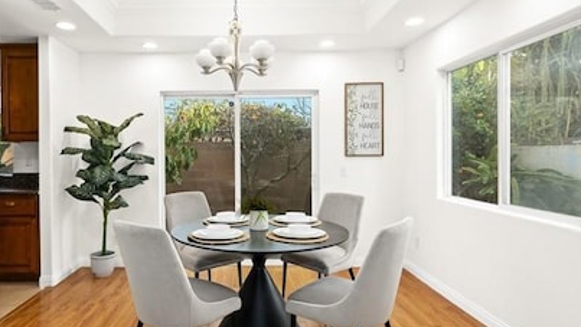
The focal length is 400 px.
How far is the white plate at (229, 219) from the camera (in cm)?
288.5
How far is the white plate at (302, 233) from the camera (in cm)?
239.6
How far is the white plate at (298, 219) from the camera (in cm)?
286.5
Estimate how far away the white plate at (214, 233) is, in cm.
237.7
